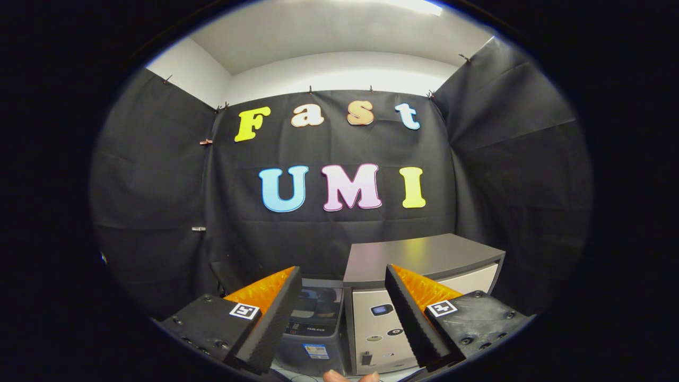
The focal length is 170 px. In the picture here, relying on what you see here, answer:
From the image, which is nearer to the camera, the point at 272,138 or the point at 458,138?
the point at 458,138

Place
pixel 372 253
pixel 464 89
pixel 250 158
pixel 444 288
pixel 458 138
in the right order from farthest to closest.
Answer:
pixel 250 158 > pixel 458 138 > pixel 464 89 > pixel 372 253 > pixel 444 288

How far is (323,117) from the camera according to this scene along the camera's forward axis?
3.631 ft

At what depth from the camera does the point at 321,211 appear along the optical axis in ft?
3.372

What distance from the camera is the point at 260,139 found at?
3.504ft

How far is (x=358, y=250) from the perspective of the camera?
20.24 inches

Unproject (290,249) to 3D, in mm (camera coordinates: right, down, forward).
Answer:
(-326, 362, 986)

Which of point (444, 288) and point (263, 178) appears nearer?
point (444, 288)

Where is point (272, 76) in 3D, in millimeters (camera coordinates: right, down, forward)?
(-671, -1317, 1143)

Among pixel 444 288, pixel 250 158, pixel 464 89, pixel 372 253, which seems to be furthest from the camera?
pixel 250 158

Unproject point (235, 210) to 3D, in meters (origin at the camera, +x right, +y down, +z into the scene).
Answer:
(-0.718, 0.098, 0.995)

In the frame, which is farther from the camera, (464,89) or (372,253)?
(464,89)

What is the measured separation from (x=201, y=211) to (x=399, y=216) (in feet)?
4.537

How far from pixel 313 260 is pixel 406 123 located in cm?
124.6

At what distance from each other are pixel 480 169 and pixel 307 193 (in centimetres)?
104.2

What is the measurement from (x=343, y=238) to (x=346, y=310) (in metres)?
0.711

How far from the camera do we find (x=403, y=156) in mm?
1084

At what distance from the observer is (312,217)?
102.1 centimetres

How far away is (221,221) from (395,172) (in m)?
1.249

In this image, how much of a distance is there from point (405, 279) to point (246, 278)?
124.9 centimetres

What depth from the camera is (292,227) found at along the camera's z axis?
39.57 inches

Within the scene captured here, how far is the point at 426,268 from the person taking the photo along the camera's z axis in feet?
1.008

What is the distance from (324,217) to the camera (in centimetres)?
102.4
